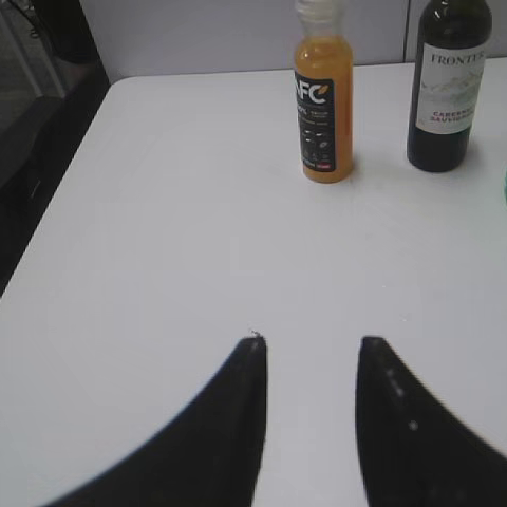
- Wrist image vertical direction from the gripper axis for the small orange juice bottle: Up
- remaining fingertip advance to the small orange juice bottle: 14.0 in
- the small orange juice bottle left-right relation to gripper: Right
